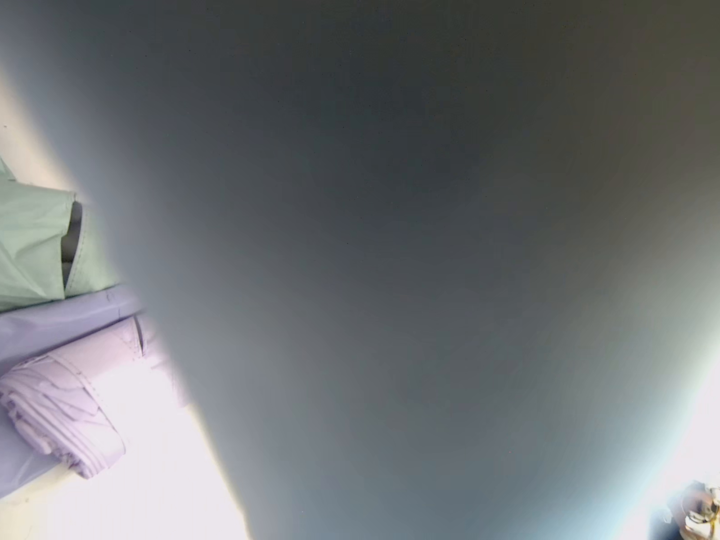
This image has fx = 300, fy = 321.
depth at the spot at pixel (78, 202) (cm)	21.6
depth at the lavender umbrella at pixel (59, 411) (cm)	18.7
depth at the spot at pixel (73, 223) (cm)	21.1
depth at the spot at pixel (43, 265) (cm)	20.0
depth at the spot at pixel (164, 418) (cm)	24.2
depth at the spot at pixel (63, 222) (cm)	20.6
